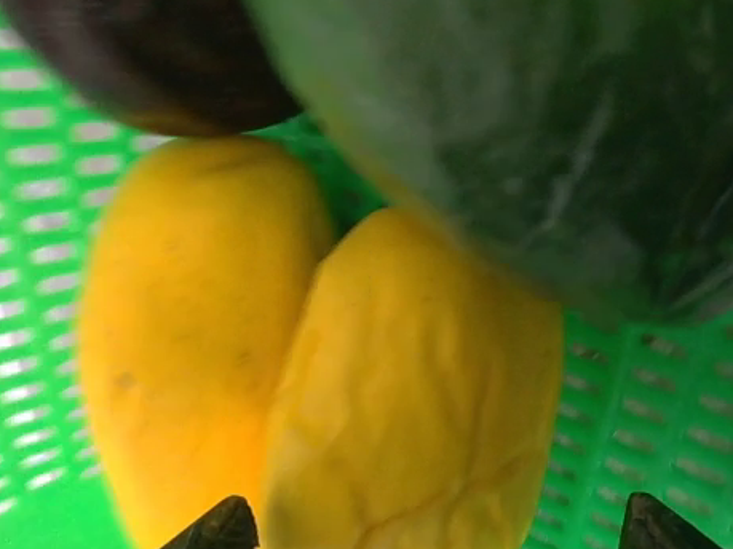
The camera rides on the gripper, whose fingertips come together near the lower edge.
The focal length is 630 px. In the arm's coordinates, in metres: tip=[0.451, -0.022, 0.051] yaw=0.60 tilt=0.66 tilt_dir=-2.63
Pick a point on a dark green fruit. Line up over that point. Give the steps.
Dark green fruit: pixel (596, 94)
Going straight down, the gripper lands at: (439, 530)
Offset right in the picture ≈ 0.023 m
Offset up in the picture ≈ 0.065 m
Picture right, in the arm's axes = (cos(yaw), sin(yaw)) = (cos(0.60), sin(0.60)) = (0.825, 0.565)
Picture up, in the arm's axes = (-sin(yaw), cos(yaw)) = (-0.565, 0.825)
Move = offset right · picture right + offset up · picture up = 0.023 · (0.825, 0.565) + 0.065 · (-0.565, 0.825) = (-0.018, 0.067) m
New position = tip + move = (0.451, -0.022) + (-0.018, 0.067) = (0.433, 0.045) m
Length of the move = √((-0.018)² + 0.067²) = 0.069 m
Lined up to begin with (within 0.02 m)? 0.069 ≥ 0.02, so no
